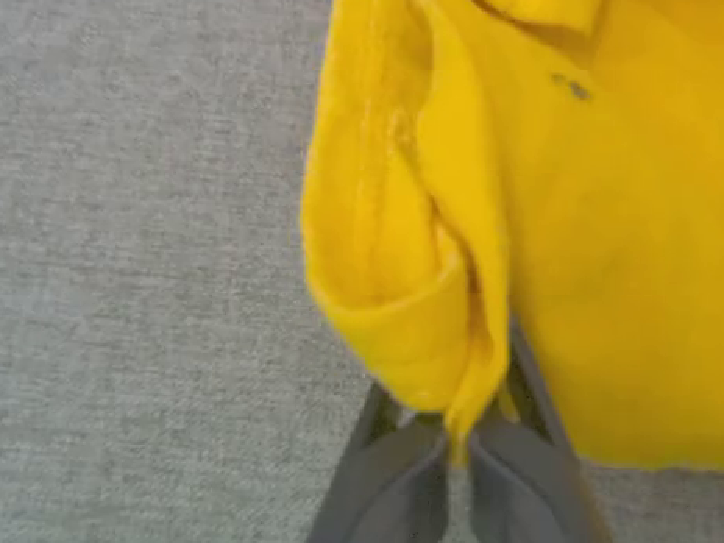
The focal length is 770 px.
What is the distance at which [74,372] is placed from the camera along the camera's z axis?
14.0cm

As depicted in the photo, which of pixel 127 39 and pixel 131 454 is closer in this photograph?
pixel 131 454

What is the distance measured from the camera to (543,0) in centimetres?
12.9

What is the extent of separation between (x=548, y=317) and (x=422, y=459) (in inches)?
1.43

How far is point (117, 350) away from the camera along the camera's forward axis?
0.140 metres

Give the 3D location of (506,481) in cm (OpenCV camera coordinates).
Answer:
(1.4, 2.0, 7.4)

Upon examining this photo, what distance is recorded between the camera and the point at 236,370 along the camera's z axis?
13.8cm

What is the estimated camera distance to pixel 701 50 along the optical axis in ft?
0.471

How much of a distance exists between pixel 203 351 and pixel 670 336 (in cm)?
7.8

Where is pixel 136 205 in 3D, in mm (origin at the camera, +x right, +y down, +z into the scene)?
(-41, -13, 149)

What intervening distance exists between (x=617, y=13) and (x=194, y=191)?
0.090 meters

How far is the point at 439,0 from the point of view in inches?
4.77

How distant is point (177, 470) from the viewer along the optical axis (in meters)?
0.134

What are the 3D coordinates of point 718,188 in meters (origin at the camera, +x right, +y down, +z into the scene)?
(0.061, -0.014, 0.126)

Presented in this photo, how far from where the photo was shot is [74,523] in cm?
13.2

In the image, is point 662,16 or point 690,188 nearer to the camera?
point 690,188

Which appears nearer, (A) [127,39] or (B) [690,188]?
(B) [690,188]

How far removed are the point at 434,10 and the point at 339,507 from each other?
80mm

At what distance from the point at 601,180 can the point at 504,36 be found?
2.9 cm

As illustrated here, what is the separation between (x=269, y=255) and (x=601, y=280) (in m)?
0.062

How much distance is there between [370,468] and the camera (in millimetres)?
77
